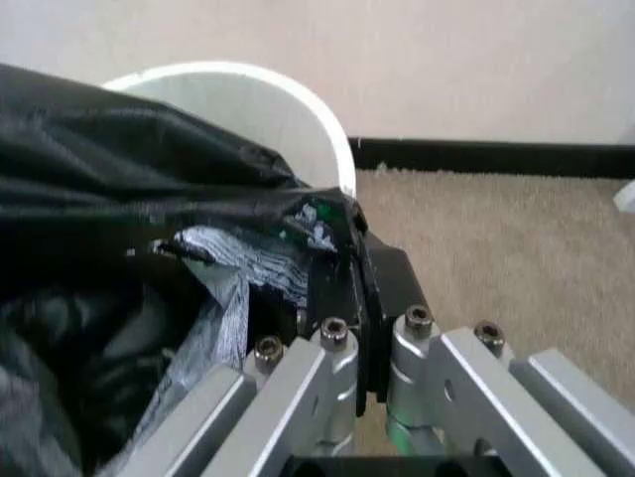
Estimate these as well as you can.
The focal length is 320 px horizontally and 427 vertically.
- Next: pixel column 491, row 299 or pixel column 82, row 66, which is closer to the camera?
- pixel column 491, row 299
- Next: pixel column 419, row 341 or pixel column 578, row 343, which is closer to the camera?
- pixel column 419, row 341
- Find the distance between pixel column 382, row 94 and the camera. Roughly is fine. Spell it out.
- fifty-six centimetres
- Pixel column 403, row 129 is how far from the camera? Roughly is fine. Spell it out.
- fifty-nine centimetres
- Compute the depth of pixel column 412, row 238 in camera coordinates. Roughly is fine. Spell it out.
- fifty-two centimetres
- Estimate how far pixel column 578, row 343 lies from pixel column 412, row 238 in the physical scene. Roughly is fine. Spell it out.
- twenty-four centimetres
- What is the direct line distance between pixel column 403, row 129 and pixel column 419, row 341? Roughly is fine. Spell it out.
- fifty-five centimetres
- Let me check the distance from pixel column 82, row 66 to pixel column 491, row 299. Roughly is fine. Spell it out.
- seventy-five centimetres
